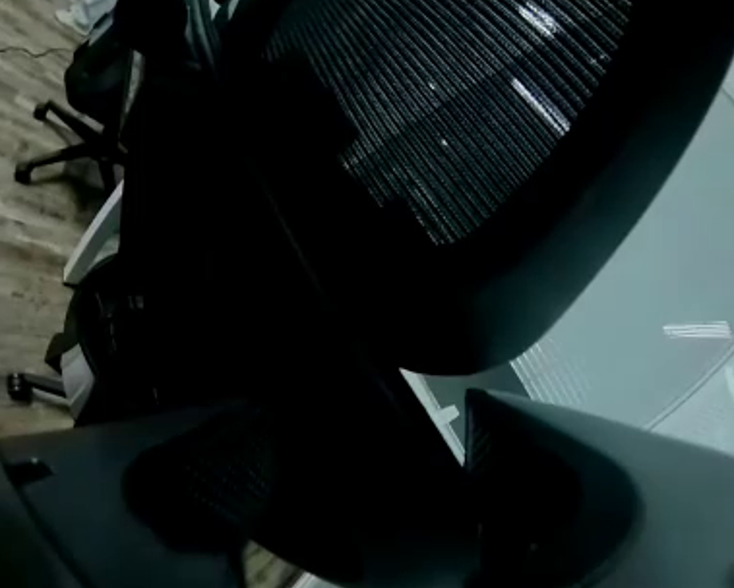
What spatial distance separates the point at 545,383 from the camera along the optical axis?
2.543ft

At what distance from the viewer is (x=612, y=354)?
2.322 feet

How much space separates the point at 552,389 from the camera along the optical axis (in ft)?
2.512

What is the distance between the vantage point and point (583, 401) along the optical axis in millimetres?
730

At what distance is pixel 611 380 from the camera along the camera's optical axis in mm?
705

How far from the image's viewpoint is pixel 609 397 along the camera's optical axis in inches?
27.65

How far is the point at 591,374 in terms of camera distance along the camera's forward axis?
72.7 centimetres

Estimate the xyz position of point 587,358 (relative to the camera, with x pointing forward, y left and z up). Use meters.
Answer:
(0.735, -0.635, -0.208)

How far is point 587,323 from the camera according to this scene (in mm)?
741

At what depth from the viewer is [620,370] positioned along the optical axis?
69.6cm
